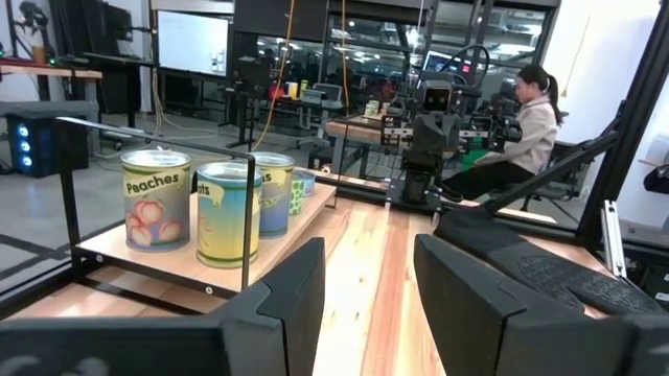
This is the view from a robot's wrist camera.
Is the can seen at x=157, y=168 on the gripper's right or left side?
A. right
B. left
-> B
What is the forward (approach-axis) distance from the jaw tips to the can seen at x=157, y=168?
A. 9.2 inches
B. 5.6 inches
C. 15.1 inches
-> A
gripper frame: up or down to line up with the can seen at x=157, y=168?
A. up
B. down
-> B
